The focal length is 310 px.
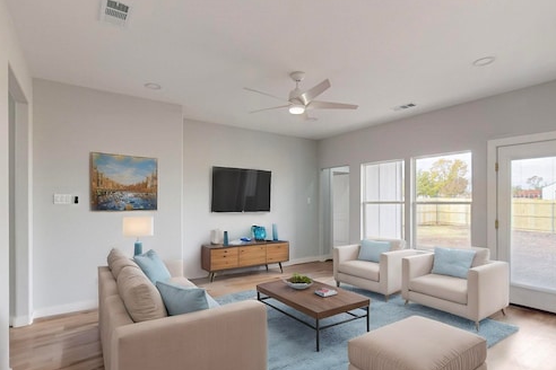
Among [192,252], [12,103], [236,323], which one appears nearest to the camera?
[236,323]

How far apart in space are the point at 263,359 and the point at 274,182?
453cm

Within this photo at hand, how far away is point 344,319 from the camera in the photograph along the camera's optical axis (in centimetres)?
337

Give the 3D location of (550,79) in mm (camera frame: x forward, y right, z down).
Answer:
(3838, 3116, -1199)

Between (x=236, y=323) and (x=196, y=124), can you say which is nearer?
(x=236, y=323)

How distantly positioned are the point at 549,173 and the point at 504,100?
3.45ft

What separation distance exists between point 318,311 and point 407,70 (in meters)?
2.66

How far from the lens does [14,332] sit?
9.64 ft

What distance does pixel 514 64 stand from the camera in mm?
3407

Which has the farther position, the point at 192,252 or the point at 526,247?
the point at 192,252

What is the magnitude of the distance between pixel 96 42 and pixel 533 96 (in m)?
4.86

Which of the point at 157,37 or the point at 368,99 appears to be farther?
the point at 368,99

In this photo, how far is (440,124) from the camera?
4906 millimetres

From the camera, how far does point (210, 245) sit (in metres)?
5.21

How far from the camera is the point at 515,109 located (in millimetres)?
4143

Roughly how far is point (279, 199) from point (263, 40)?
394cm

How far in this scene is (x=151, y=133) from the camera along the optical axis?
4.23 m

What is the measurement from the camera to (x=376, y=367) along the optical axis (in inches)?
75.4

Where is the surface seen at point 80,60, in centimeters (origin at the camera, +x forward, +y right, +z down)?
(307, -199, -125)

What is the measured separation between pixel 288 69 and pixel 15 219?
10.9ft

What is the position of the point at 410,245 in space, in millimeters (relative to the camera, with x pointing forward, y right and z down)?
(5224, 2174, 1012)

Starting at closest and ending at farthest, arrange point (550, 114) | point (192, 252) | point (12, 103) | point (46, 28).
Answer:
point (46, 28) < point (12, 103) < point (550, 114) < point (192, 252)

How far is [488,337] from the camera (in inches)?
120
